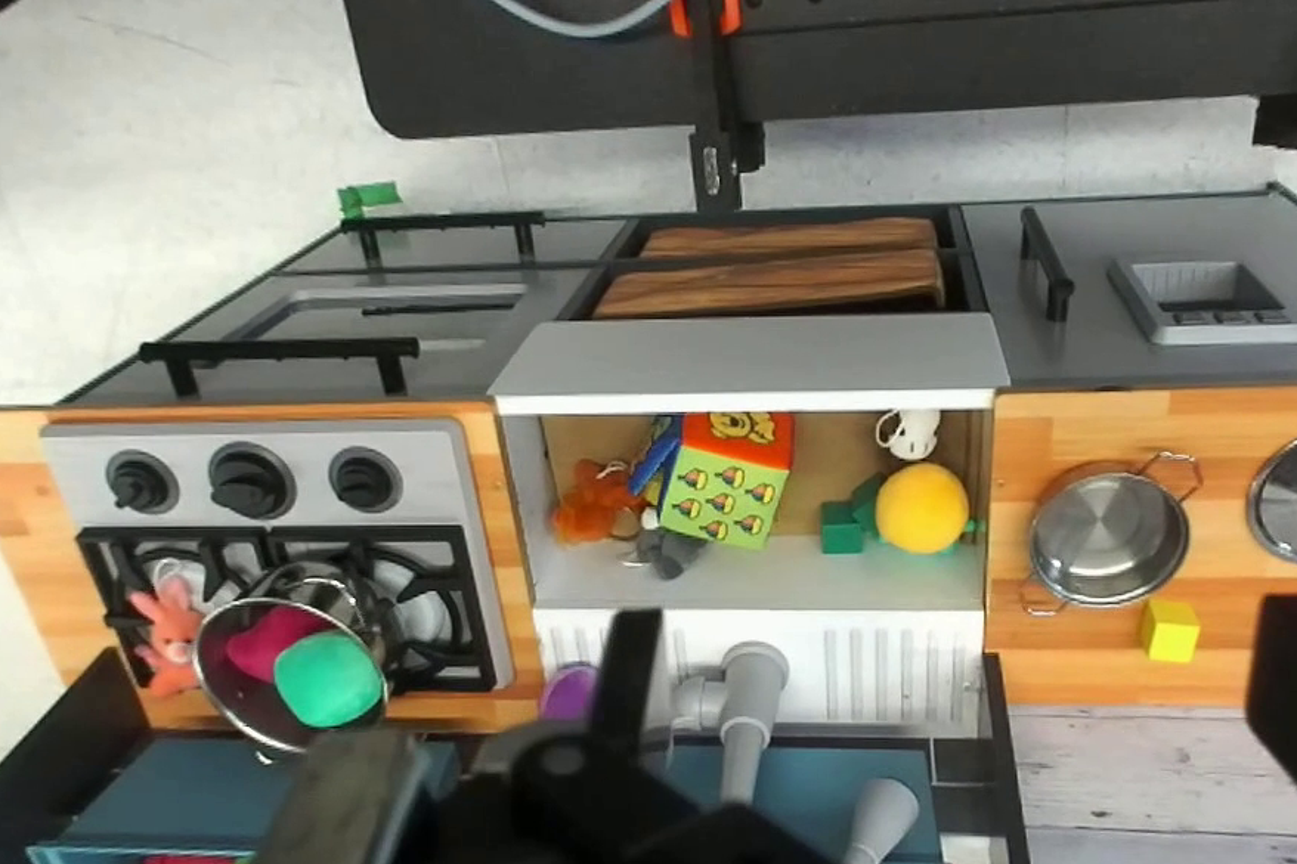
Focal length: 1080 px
The silver pot @ (1111, 519) is roughly 104 mm across.
The yellow ball measures 68 mm across.
